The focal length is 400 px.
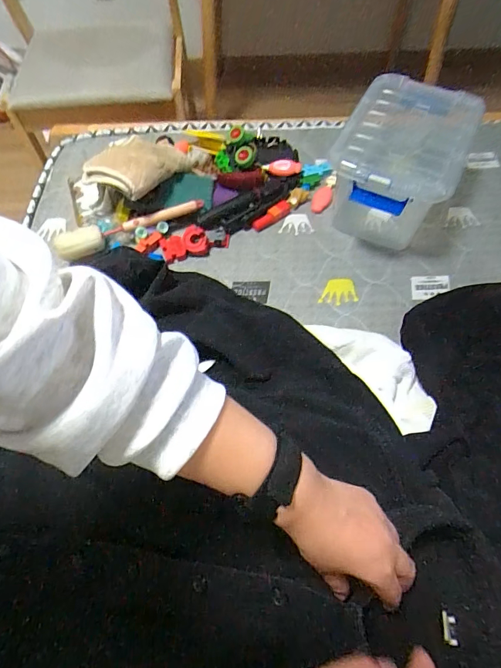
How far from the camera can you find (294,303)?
68.5 centimetres

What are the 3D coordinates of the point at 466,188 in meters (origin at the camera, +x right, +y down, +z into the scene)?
(0.416, -0.279, 0.769)

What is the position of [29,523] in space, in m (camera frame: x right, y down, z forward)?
(-0.293, 0.251, 0.529)

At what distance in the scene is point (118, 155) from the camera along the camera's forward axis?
2.280ft

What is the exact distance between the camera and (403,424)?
514 millimetres

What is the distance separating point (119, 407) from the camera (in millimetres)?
227

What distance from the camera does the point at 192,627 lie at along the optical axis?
483 millimetres

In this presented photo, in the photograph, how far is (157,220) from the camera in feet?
2.425

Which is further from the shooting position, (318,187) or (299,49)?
(299,49)

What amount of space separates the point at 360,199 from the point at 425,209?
191 mm

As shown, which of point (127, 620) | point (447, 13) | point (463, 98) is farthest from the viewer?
point (447, 13)

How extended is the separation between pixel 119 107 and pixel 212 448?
3.823ft

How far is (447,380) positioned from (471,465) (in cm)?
15.5

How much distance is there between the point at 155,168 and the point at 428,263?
0.500m

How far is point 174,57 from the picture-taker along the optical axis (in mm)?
1320

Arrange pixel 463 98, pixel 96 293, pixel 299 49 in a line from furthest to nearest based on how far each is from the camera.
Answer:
pixel 299 49, pixel 463 98, pixel 96 293

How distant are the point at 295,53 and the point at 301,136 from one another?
3.101ft

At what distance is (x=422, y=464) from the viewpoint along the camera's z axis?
446mm

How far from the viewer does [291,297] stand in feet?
2.268

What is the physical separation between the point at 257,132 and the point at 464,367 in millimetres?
623

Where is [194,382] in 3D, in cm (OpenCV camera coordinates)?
(-3.7, 3.2, 26.7)

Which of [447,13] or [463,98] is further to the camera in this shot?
[447,13]

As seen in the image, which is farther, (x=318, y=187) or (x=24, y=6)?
(x=24, y=6)
